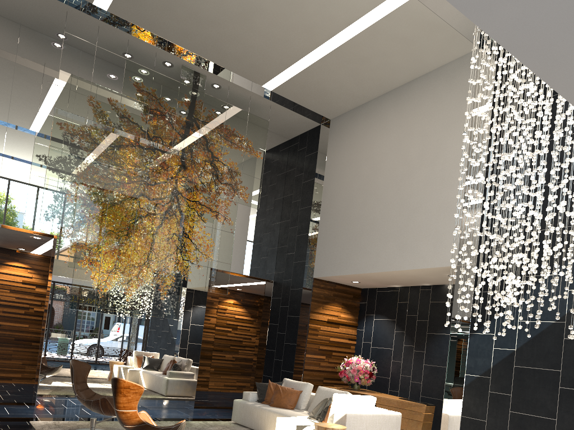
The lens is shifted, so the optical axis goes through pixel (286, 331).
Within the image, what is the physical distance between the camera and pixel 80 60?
26.4 feet

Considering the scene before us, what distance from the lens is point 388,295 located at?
9.47m

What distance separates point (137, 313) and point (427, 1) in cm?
597

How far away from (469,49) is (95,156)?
18.8 feet

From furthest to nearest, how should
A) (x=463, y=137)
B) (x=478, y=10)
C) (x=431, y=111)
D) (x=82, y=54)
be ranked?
1. (x=82, y=54)
2. (x=431, y=111)
3. (x=463, y=137)
4. (x=478, y=10)

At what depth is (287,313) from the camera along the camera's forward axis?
993 cm

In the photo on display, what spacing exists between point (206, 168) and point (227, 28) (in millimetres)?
2169

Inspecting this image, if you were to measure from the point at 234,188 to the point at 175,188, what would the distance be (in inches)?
44.8

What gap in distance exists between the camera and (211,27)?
7.08m

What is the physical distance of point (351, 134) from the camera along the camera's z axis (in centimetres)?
893

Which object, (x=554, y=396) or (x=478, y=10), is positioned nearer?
(x=478, y=10)

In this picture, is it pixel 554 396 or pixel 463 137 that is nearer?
pixel 554 396

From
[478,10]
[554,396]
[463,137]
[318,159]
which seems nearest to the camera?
[478,10]

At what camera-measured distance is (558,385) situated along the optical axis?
217 inches

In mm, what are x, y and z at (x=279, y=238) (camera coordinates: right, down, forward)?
(-164, -2002, 10481)

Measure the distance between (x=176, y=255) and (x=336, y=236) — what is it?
9.57 feet

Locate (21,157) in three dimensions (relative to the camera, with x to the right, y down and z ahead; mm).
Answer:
(-4174, -2739, 7601)

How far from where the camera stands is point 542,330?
5.71 m

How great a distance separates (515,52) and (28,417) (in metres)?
7.06

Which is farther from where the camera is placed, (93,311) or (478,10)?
(93,311)

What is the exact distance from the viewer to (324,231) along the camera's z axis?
30.3 ft

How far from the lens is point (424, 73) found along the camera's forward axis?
761 cm

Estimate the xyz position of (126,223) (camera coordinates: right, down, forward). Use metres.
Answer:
(-2.54, -1.72, 7.68)
